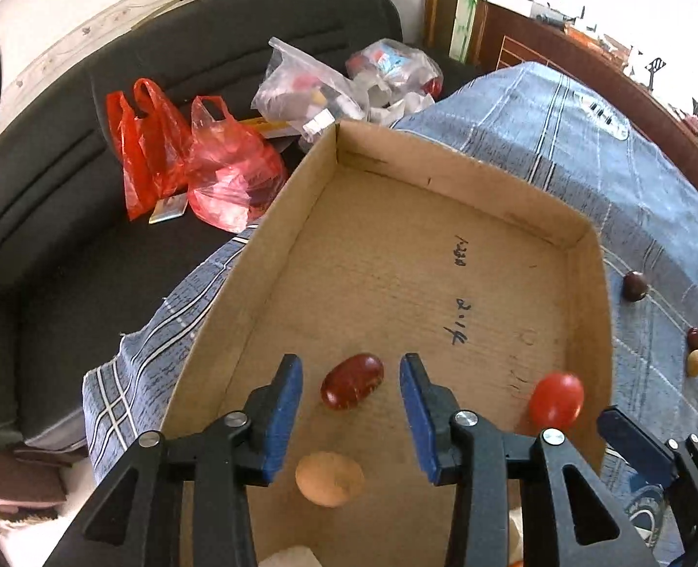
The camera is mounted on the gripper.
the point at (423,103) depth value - 68.6 cm
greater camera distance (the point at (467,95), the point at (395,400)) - The point at (467,95)
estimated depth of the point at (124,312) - 54.7 cm
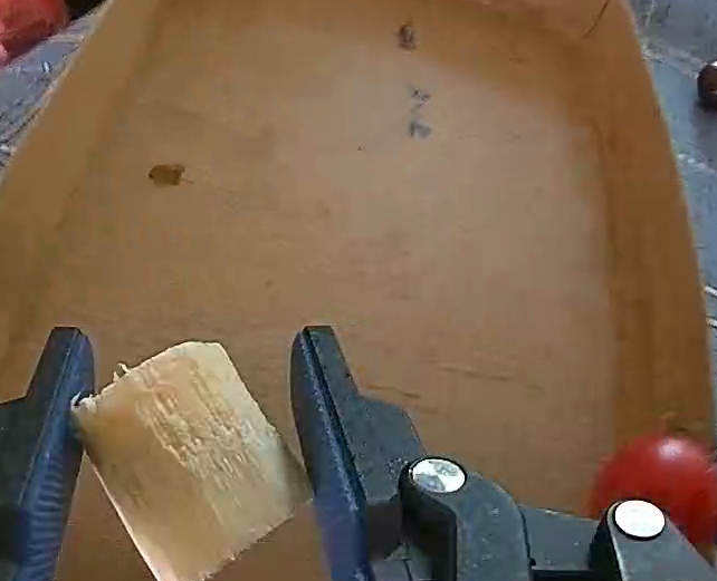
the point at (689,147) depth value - 29.9 cm
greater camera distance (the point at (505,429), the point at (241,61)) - The point at (241,61)
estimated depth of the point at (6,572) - 6.7 cm
